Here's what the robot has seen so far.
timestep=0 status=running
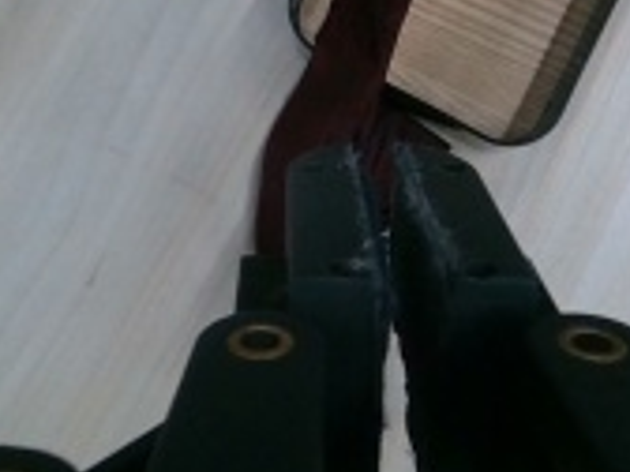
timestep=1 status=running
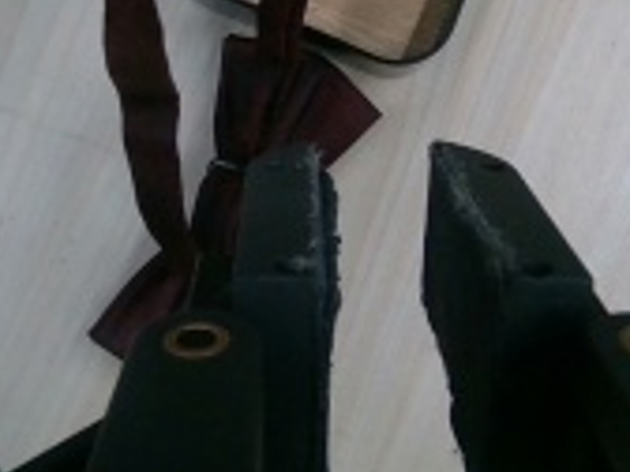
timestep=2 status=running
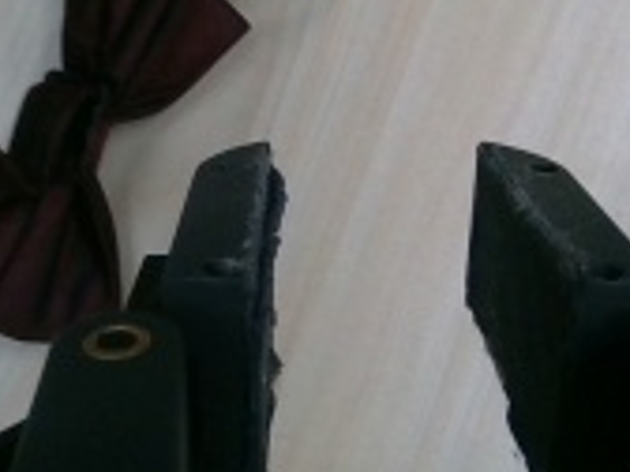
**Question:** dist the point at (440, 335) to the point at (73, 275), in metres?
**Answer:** around 0.111 metres

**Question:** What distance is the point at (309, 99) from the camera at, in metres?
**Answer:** around 0.250 metres

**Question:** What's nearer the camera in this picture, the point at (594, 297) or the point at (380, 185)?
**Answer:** the point at (594, 297)

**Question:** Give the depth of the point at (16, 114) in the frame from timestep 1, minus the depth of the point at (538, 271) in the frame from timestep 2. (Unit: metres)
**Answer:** 0.198 metres

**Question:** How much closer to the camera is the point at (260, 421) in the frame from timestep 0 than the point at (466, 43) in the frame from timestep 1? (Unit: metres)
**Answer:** 0.219 metres

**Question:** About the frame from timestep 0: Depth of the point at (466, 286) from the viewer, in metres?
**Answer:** around 0.080 metres

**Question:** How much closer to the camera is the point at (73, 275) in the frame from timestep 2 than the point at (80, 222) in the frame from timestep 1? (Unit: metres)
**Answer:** 0.045 metres

